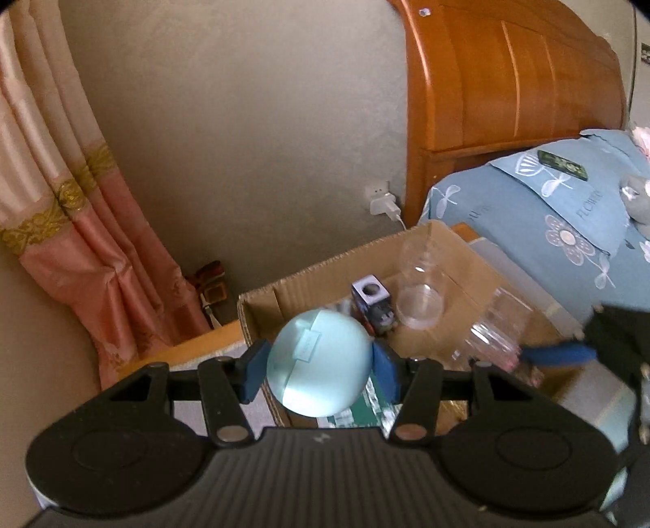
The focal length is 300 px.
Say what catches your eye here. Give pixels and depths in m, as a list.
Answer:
- pale blue ball (319, 362): 0.134 m
- cardboard box (309, 270): 0.311 m

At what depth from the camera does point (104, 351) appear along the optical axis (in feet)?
1.635

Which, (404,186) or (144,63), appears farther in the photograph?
(404,186)

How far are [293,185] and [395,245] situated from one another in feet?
1.788

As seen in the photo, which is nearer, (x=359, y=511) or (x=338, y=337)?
(x=359, y=511)

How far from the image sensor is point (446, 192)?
2.284 feet

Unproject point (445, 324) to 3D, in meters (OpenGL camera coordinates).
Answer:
(0.140, -0.058, -0.317)

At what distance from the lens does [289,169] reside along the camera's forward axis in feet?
2.564

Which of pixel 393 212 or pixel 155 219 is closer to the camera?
pixel 155 219

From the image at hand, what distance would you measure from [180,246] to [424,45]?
2.706ft

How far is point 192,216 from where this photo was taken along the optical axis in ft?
2.487

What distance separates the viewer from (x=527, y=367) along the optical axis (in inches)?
6.36

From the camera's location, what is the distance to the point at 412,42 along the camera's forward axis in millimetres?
531

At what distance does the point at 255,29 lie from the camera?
507mm

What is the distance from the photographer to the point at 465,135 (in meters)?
0.671

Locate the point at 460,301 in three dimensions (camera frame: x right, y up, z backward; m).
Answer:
(0.166, -0.034, -0.332)

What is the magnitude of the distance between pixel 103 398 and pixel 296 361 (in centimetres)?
8.7

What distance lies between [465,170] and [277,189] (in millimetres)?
531
